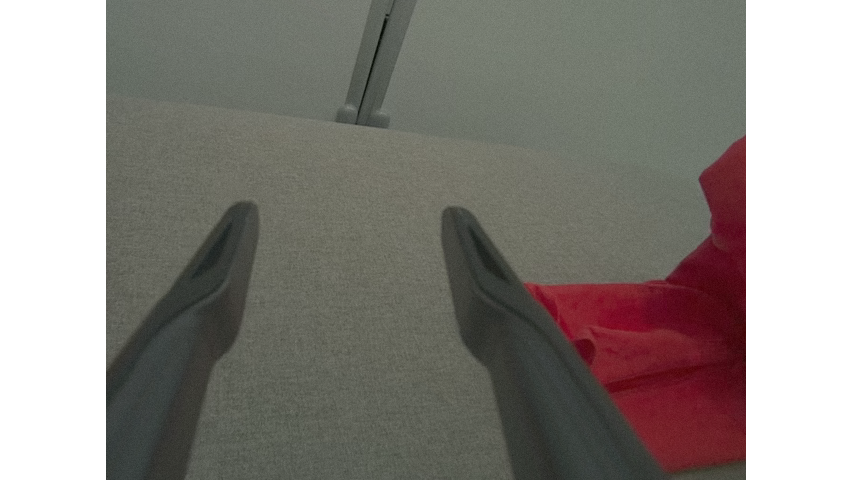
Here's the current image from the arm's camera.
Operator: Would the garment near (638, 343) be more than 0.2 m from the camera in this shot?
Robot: yes
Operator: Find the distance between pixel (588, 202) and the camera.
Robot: 0.529 m.
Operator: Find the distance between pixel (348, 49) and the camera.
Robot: Looks like 0.777 m.
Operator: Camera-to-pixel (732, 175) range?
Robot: The depth is 0.325 m.
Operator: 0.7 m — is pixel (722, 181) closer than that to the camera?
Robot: yes
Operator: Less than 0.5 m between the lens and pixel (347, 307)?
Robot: yes
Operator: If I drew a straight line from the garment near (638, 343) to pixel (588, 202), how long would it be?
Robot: 0.229 m
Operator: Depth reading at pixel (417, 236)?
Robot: Around 0.365 m.
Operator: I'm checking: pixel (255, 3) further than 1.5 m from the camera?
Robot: no
